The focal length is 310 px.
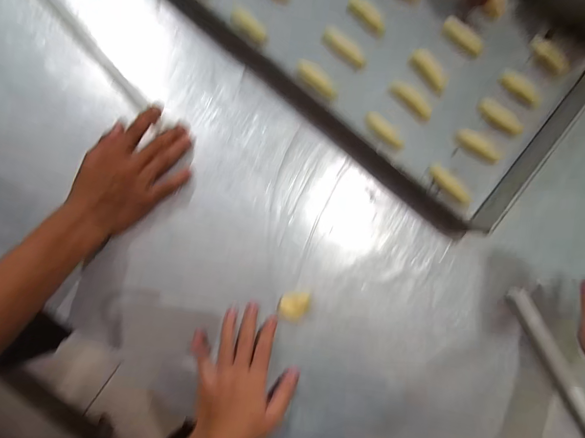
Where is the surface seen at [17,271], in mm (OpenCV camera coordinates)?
(-264, 50, 299)

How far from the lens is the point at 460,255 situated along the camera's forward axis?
441mm

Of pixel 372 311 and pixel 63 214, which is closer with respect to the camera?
pixel 63 214

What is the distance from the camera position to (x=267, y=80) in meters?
0.435

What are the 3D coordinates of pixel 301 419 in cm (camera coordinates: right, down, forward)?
(1.2, 25.5, 39.7)

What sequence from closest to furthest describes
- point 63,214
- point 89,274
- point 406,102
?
point 63,214 → point 89,274 → point 406,102

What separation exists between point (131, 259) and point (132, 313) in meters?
0.069

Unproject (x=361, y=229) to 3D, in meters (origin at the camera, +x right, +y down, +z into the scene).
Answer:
(0.096, 0.014, 0.436)

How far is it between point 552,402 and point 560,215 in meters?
0.264

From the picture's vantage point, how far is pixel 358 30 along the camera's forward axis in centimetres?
45.3

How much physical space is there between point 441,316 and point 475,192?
181mm

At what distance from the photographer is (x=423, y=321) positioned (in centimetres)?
43.5

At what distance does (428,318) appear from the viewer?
0.436 metres

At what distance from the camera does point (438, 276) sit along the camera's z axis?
0.440 metres

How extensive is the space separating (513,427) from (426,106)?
1.521 ft

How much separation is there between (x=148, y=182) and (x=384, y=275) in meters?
0.333

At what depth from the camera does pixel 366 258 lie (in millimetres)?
431

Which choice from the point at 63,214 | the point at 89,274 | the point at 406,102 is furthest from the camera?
the point at 406,102

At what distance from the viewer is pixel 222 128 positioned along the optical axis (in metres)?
0.432

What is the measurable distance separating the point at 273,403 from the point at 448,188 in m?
0.367

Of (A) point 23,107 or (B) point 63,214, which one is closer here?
(B) point 63,214

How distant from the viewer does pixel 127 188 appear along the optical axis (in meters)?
0.377
